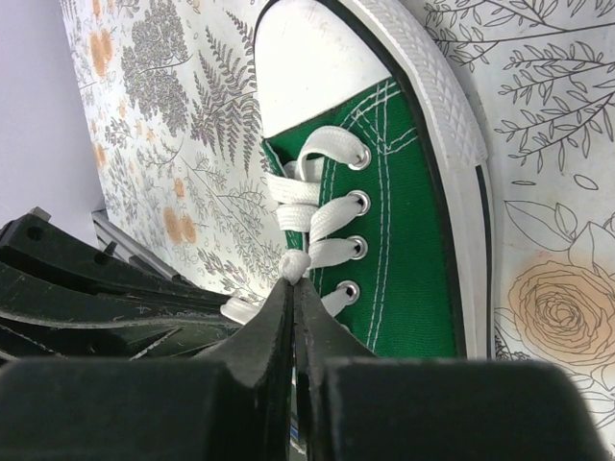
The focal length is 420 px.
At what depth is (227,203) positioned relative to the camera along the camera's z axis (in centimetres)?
31.6

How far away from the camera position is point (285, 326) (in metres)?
0.099

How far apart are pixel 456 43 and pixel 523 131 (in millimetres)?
40

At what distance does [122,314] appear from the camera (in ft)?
0.640

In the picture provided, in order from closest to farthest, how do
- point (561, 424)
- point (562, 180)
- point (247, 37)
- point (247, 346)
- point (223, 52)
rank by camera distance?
point (561, 424), point (247, 346), point (562, 180), point (247, 37), point (223, 52)

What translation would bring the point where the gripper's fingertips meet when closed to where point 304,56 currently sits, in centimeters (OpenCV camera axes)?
(0.3, -8.4, 0.5)

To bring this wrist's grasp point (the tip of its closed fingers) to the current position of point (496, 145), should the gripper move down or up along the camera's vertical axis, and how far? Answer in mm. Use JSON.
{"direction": "up", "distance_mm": 50}

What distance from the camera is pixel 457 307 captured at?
15.1 centimetres

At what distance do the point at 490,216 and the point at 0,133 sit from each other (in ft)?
2.262

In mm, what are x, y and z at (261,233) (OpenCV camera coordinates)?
(-32, 2, 290)

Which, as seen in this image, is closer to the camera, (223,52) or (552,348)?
(552,348)

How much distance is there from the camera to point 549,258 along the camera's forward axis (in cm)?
14.7

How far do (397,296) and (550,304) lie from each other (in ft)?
0.177

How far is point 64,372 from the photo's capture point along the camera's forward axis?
33 millimetres

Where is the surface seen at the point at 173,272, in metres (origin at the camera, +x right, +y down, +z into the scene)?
(-0.150, 0.047, 0.459)

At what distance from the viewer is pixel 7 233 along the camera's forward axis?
193 millimetres

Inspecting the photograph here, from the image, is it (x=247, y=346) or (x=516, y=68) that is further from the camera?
(x=516, y=68)

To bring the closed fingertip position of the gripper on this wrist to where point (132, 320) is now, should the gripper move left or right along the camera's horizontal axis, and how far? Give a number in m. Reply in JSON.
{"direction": "left", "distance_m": 0.079}

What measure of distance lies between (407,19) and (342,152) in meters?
0.052

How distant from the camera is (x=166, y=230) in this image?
17.15 inches

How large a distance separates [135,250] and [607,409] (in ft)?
1.703

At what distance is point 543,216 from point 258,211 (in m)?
0.181

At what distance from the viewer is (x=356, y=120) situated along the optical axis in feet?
0.484

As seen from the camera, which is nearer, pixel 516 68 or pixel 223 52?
pixel 516 68

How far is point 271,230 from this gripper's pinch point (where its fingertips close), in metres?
0.134

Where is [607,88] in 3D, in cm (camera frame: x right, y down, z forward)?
(8.7, -4.1, 12.1)

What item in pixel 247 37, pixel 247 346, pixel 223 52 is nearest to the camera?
pixel 247 346
